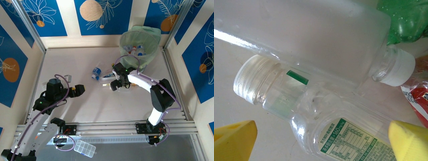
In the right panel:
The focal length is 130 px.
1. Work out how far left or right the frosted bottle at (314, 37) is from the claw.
0.5 centimetres left, more or less.
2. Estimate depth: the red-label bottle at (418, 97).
Depth: 9.9 centimetres.
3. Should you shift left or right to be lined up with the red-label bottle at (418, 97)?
Right for the red-label bottle at (418, 97).
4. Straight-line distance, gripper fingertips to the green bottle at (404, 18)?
9.3 centimetres.
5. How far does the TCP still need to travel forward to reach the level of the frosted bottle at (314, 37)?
About 1.7 centimetres along the axis.
